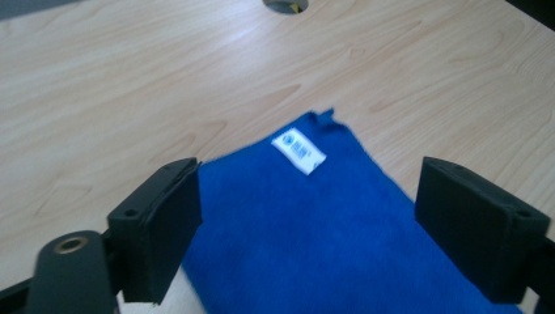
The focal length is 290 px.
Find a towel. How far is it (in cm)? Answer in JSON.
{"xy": [308, 229], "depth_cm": 18.0}
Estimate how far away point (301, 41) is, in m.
0.270
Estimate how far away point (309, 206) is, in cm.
18.7
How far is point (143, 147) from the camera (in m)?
0.198
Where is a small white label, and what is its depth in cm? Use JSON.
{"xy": [299, 149], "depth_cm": 20.2}
